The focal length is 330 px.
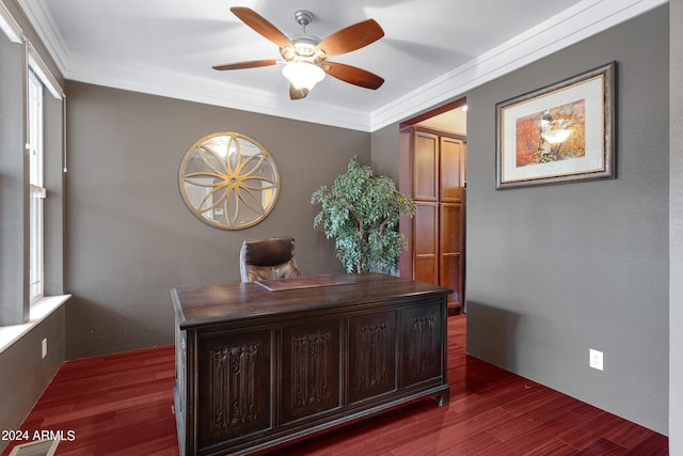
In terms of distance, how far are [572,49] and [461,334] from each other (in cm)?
273

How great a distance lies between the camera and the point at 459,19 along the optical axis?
234 cm

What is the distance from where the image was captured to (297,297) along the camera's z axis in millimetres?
1938

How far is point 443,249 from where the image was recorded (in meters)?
4.37

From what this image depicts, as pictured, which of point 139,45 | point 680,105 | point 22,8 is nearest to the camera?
point 680,105

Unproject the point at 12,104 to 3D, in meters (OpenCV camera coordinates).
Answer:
(-1.92, -0.72, 1.94)

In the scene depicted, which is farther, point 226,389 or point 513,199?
point 513,199

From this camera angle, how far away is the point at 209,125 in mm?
3383

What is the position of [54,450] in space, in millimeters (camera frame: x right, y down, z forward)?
(-1473, 1141, 1711)

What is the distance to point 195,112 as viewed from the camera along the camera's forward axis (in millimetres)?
3318

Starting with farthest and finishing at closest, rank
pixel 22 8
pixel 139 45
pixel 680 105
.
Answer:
pixel 139 45, pixel 22 8, pixel 680 105

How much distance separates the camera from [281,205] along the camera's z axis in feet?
12.3

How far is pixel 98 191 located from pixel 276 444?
2626mm

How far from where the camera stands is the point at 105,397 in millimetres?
2254

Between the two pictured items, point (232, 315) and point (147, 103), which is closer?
point (232, 315)

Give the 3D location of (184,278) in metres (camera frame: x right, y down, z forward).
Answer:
(-1.56, 0.50, 3.29)

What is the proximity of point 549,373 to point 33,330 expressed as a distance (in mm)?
3489

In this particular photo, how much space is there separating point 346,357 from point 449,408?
846 millimetres

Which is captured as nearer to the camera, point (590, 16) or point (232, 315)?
point (232, 315)

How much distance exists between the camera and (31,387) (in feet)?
6.81

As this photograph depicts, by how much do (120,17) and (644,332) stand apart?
3.92 meters

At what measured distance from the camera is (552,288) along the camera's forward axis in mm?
2398

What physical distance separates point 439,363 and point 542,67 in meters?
2.25
